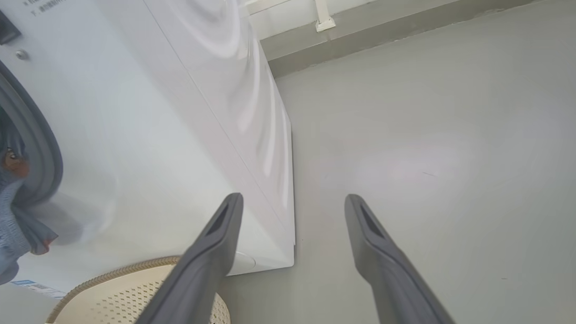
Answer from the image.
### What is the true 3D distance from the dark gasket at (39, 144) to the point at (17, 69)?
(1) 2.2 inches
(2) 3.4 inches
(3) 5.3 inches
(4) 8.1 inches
2

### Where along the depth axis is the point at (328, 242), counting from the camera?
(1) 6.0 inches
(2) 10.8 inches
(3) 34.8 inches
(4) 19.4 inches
4

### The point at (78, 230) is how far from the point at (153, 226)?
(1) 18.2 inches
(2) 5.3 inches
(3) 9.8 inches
2

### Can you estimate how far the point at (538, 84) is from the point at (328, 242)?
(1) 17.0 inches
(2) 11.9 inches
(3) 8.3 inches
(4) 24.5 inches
4

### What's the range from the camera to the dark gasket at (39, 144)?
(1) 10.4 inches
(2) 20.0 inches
1

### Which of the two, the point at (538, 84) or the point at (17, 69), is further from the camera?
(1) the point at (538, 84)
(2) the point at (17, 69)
1

